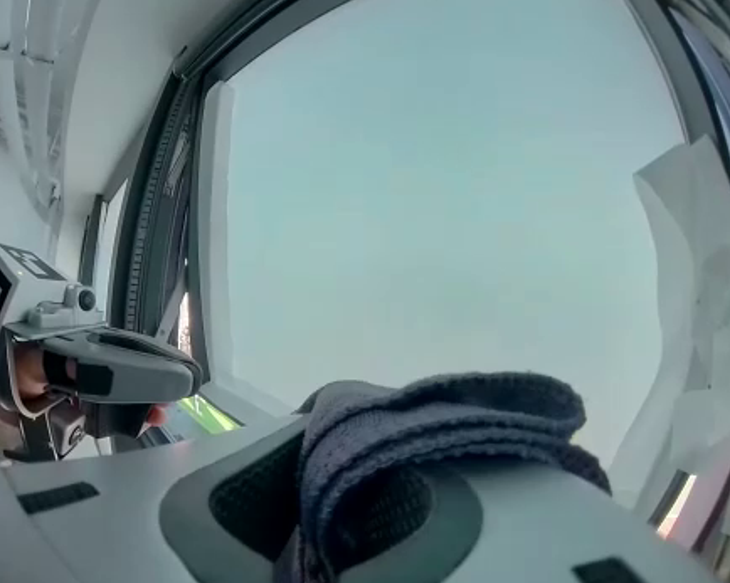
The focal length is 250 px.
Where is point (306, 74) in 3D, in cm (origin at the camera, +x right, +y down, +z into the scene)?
(-8.9, -37.1, 35.0)

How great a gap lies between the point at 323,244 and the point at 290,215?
8.4 centimetres

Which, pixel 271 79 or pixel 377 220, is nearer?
pixel 377 220

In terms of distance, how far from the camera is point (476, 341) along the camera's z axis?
0.260 m

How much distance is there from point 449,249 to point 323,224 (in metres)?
0.178

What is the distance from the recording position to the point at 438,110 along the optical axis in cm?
26.5

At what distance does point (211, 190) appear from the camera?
18.00 inches

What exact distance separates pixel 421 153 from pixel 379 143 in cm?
6.1

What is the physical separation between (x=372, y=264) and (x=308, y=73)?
355 millimetres

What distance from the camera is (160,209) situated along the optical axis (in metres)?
0.403

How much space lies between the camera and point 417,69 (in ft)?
0.883

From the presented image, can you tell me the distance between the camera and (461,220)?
26.4cm

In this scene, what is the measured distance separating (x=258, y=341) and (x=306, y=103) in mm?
420

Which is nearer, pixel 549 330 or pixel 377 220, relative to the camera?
pixel 549 330

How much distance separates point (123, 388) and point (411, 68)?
445 mm

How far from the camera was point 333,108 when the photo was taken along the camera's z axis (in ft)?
1.089

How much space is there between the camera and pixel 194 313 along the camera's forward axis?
47.2 cm

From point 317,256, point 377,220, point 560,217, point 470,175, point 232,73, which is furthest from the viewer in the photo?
point 232,73

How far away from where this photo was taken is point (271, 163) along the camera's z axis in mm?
394

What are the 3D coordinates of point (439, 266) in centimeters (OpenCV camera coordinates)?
(8.3, -2.8, 27.8)

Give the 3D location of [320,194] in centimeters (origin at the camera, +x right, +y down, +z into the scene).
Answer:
(-6.3, -14.2, 35.2)

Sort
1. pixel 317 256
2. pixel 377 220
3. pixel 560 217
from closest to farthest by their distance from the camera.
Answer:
pixel 560 217, pixel 377 220, pixel 317 256

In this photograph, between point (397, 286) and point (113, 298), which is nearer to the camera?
point (397, 286)
